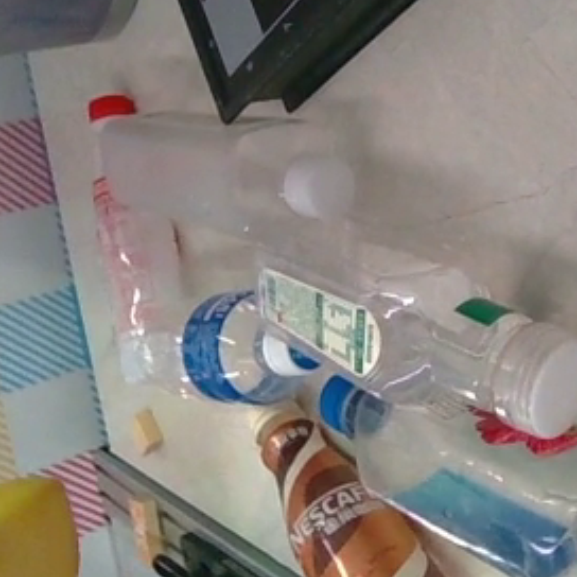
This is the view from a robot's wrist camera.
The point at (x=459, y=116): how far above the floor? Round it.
0 in
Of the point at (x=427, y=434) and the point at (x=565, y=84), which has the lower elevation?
the point at (x=565, y=84)
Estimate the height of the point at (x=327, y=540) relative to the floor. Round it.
2 in
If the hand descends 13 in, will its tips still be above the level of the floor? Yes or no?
no
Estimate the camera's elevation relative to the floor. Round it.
10 in
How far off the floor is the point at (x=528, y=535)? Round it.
2 in
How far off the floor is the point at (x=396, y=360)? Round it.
2 in
